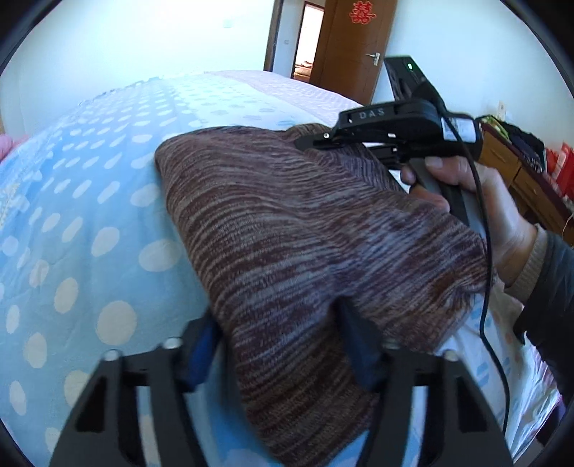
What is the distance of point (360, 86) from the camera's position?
5.733 feet

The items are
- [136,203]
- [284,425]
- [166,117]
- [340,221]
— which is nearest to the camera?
[284,425]

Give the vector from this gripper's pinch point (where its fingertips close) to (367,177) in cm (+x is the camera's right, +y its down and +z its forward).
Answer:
(7.5, -9.2, 4.2)

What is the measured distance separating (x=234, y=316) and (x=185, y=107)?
1.431ft

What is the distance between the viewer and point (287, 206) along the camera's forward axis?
0.129 m

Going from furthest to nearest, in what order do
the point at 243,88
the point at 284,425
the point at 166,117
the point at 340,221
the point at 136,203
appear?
the point at 243,88, the point at 166,117, the point at 136,203, the point at 340,221, the point at 284,425

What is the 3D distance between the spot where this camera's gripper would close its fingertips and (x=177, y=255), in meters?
0.077

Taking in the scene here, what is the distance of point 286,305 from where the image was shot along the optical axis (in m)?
0.093

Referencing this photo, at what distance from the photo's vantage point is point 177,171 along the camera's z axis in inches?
5.36

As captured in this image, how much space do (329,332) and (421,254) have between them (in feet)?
0.250

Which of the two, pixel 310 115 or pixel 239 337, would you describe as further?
pixel 310 115

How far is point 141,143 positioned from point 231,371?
0.306 m

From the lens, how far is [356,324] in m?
0.085

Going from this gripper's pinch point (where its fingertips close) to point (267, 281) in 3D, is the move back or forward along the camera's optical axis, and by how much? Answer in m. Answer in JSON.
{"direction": "back", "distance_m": 0.036}

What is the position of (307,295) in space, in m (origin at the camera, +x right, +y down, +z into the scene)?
(0.012, 0.023, 0.097)

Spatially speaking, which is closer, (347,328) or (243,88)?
(347,328)

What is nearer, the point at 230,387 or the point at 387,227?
the point at 230,387

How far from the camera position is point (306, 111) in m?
0.412

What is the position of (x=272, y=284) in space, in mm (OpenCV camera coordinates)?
(-4, 17, 95)

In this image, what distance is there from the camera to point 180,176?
133 mm

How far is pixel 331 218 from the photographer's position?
0.131m

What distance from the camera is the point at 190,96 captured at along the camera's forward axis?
41.7cm

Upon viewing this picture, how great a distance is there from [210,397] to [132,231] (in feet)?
0.445

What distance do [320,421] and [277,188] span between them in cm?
13.6

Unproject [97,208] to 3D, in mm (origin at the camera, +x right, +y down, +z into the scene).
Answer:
(-183, -36, 160)

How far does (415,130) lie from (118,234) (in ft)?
0.824

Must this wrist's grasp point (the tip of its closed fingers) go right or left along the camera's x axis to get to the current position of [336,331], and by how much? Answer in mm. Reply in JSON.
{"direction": "right", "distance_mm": 27}
